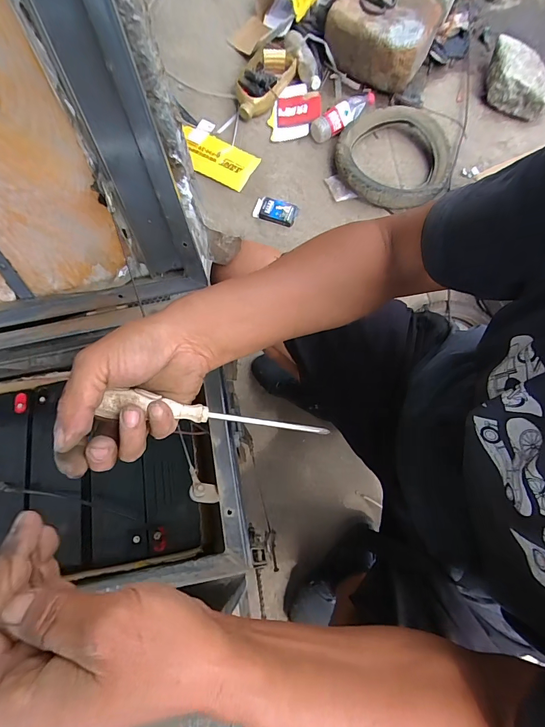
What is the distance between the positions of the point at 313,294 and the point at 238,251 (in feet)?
0.687

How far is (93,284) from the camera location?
0.456 m

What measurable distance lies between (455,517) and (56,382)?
0.596 meters

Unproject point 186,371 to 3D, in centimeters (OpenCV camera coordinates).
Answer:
(-6.8, 0.7, 29.2)

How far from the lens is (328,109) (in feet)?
3.725

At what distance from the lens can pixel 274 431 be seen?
932 millimetres

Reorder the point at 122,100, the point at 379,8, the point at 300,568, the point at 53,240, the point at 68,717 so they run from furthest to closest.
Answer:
the point at 379,8 → the point at 300,568 → the point at 53,240 → the point at 122,100 → the point at 68,717

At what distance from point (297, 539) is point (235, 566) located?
590 mm

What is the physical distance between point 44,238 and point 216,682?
0.438m

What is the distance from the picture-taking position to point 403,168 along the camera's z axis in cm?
109.2

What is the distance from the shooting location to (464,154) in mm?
1048

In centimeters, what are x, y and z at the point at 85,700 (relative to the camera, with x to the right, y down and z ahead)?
(-8.1, 14.6, 15.5)

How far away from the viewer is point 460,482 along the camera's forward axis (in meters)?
0.396

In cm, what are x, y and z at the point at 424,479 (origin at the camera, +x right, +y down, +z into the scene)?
(18.4, 14.0, 41.8)

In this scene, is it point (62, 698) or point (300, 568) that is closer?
point (62, 698)

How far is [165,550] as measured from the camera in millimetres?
481

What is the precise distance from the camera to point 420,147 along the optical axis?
1.079m

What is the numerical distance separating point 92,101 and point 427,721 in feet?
1.751

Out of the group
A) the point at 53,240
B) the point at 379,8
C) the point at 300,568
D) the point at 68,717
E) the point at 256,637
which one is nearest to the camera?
the point at 68,717

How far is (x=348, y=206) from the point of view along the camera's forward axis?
109.5 cm

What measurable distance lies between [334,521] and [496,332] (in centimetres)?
68.8

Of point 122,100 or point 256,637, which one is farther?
point 122,100
